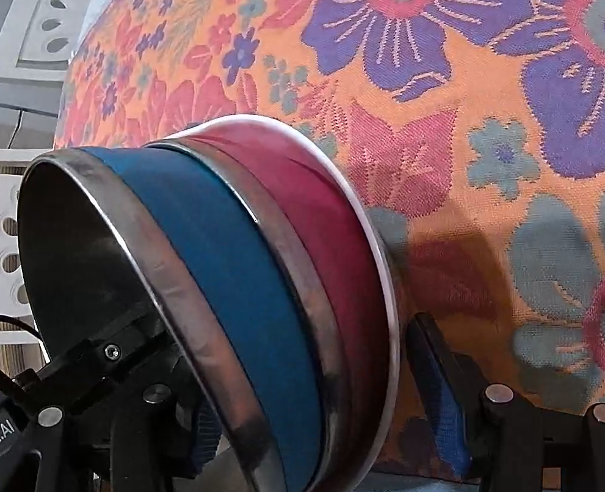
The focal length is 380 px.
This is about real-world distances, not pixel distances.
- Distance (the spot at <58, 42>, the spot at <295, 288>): 85.2 centimeters.
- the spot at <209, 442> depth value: 8.0 centimeters.
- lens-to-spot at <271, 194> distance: 8.1 centimeters.
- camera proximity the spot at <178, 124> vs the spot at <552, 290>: The spot at <552, 290>.
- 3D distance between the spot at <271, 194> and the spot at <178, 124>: 19.6 centimeters.
